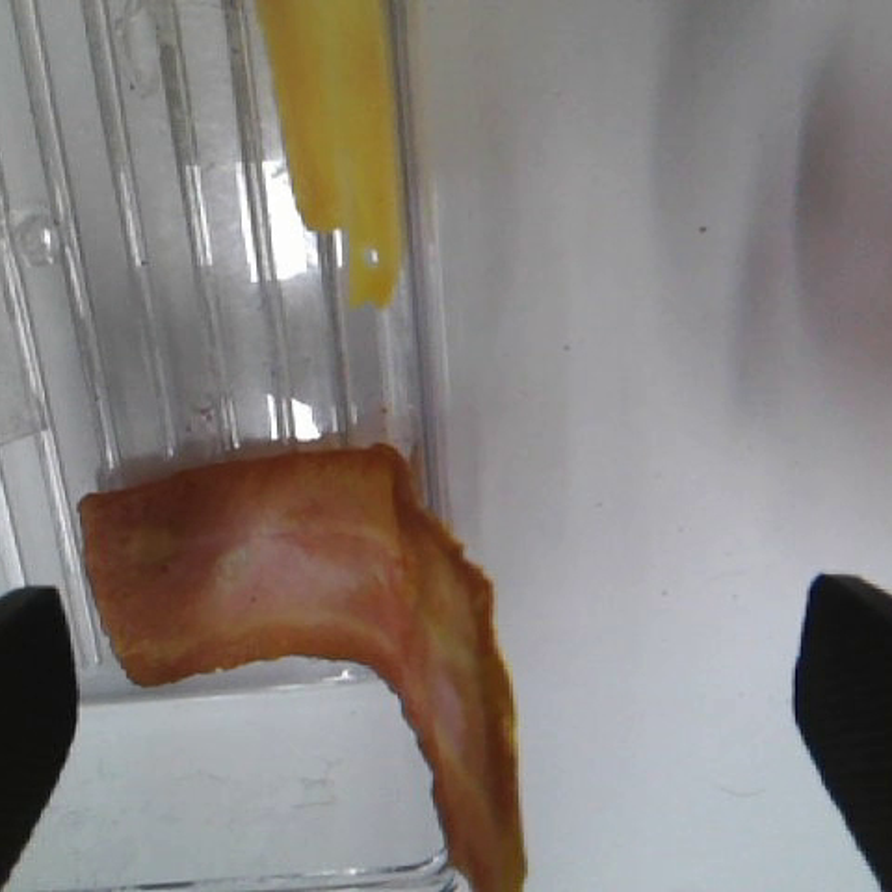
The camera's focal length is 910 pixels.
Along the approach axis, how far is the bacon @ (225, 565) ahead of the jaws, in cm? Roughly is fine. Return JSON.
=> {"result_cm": 5}
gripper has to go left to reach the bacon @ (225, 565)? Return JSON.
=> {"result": true}
